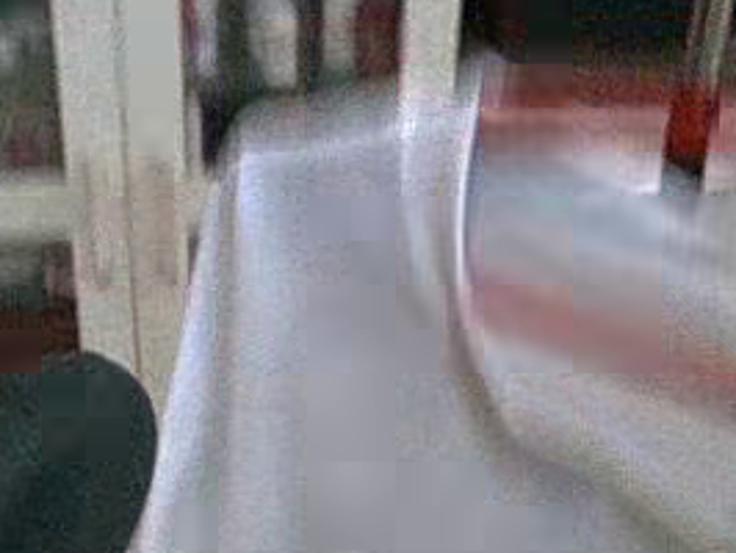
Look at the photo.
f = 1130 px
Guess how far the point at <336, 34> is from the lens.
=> 120 centimetres
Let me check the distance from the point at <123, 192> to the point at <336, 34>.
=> 28 centimetres
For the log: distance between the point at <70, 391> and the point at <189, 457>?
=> 33 centimetres
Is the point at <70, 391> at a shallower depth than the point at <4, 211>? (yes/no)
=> Yes
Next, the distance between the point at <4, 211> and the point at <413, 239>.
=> 86 centimetres
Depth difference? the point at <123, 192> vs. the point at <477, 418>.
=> 79 centimetres
